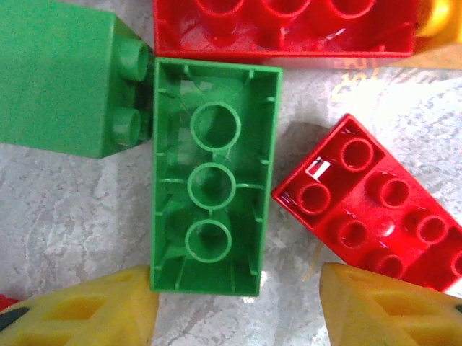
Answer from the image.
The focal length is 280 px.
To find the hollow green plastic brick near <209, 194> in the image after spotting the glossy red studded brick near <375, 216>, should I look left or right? left
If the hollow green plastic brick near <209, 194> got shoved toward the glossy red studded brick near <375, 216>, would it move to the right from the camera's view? yes
